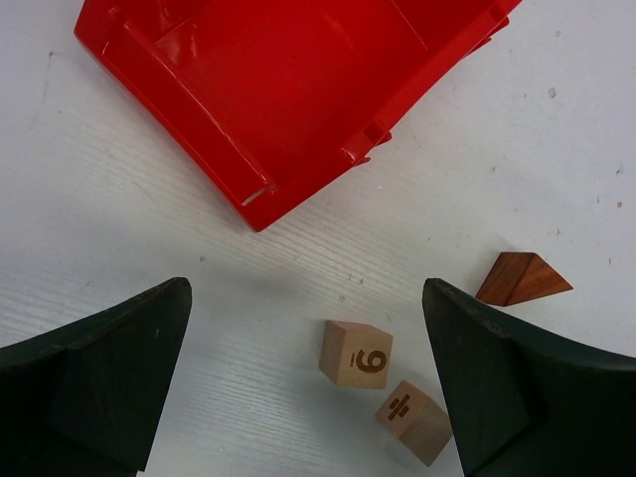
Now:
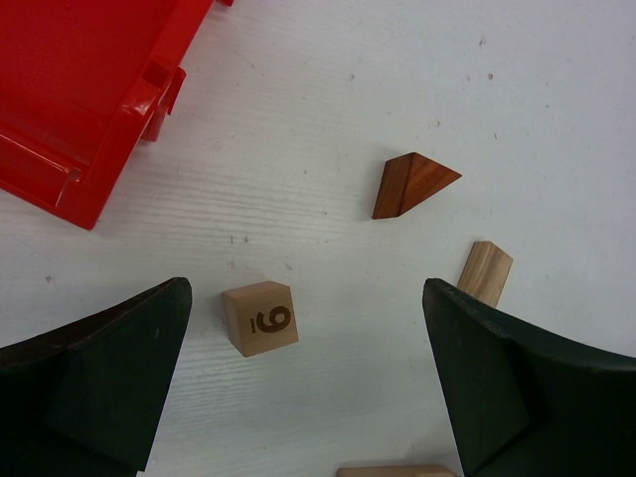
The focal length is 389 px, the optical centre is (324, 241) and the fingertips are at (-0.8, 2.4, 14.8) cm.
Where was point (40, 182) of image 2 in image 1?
[239, 183]
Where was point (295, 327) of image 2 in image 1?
[386, 374]
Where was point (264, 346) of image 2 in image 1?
[355, 382]
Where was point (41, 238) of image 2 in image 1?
[208, 224]
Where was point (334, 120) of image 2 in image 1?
[466, 202]
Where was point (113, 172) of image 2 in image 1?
[305, 194]
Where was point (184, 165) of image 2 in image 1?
[333, 202]
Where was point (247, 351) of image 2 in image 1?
[339, 381]
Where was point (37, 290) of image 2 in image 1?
[190, 265]
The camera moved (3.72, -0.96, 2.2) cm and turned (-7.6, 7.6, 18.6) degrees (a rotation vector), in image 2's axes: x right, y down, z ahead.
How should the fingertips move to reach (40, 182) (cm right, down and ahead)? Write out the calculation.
Match in image 1: (239, 183)
Lens distortion: small
Corrected for the turn = (239, 183) rotated by (7.6, -7.6, -18.6) degrees = (157, 167)
Disparity in x = 157 − 40 = 117 px
Pixels from centre = 157 − 324 = -167 px
Depth = (focal length × move right − pixels from centre × move ahead) ÷ disparity = (389 × 3.72 − (-167) × 2.2) ÷ 117 = (1447.08 − (-367.4)) ÷ 117 = 1814.48 ÷ 117 = 15.5 cm
Right of the camera ≈ -11.5 cm
Down from the camera ≈ -2.4 cm
Offset = (right, down, depth) − fingertips = (-11.5, -2.4, 15.5) − (-0.8, 2.4, 14.8) = (-10.7, -4.8, 0.7) cm
Between the fingers? no
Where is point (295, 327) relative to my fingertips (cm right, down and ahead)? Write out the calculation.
Match in image 1: (386, 374)
Lens distortion: small
Corrected for the turn = (386, 374) rotated by (7.6, -7.6, -18.6) degrees = (363, 301)
Disparity in x = 363 − 295 = 68 px
Pixels from centre = 363 − 324 = 39 px
Depth = (focal length × move right − pixels from centre × move ahead) ÷ disparity = (389 × 3.72 − 39 × 2.2) ÷ 68 = (1447.08 − 85.8) ÷ 68 = 1361.28 ÷ 68 = 20.0 cm
Right of the camera = (x − centre x) × depth ÷ focal length = (295 − 324) × 20.0 ÷ 389 = -1.5 cm
Down from the camera = (y − centre y) × depth ÷ focal length = (327 − 241) × 20.0 ÷ 389 = 4.4 cm
Offset = (right, down, depth) − fingertips = (-1.5, 4.4, 20.0) − (-0.8, 2.4, 14.8) = (-0.7, 2.0, 5.2) cm
Between the fingers? no
